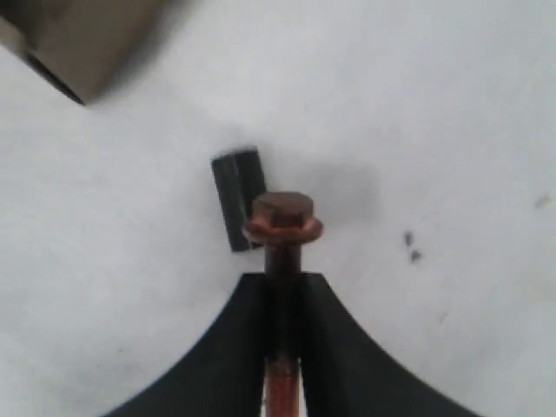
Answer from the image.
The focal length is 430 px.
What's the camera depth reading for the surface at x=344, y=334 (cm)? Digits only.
8.4
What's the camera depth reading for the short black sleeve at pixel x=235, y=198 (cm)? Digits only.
14.2
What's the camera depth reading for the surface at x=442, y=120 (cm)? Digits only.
15.3
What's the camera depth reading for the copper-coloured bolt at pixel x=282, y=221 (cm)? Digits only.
9.6
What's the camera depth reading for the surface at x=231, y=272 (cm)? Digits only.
14.9
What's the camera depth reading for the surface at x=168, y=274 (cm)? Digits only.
14.6
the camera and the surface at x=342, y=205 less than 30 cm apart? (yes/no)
yes
